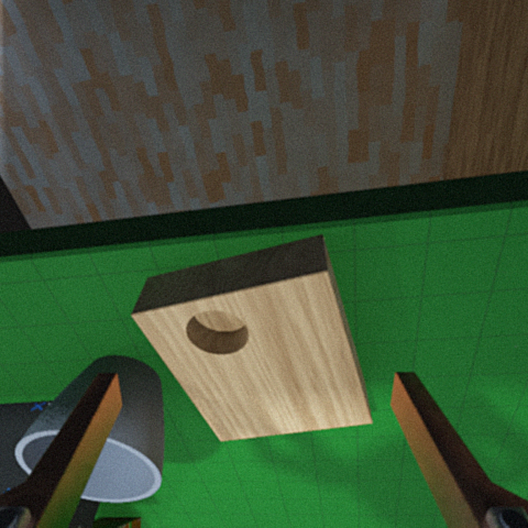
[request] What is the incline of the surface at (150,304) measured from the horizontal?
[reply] 90 degrees
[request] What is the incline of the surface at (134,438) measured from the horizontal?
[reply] 83 degrees
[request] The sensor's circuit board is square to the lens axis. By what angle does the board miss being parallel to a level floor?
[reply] 37 degrees
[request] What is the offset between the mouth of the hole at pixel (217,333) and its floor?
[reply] 15 millimetres
